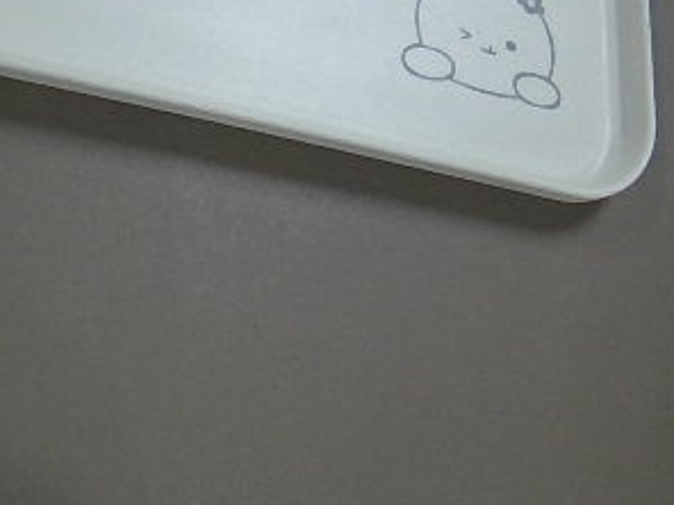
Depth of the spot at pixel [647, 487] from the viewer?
34.0 cm

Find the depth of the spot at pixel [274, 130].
31.0 cm

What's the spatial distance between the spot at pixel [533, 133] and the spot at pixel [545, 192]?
2.5 cm

